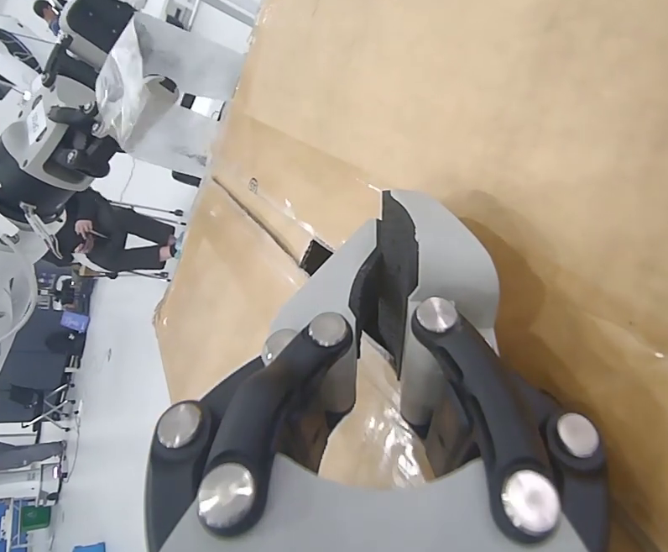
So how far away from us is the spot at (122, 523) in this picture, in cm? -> The depth is 293.4cm.
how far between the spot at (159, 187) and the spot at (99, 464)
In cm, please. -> approx 226.9cm
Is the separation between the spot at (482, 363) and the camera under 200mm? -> Yes.
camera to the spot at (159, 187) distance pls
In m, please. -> 3.337m.
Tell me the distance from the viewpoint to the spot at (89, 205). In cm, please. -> It's roughly 236.0cm from the lens.
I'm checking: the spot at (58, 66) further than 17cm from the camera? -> Yes.
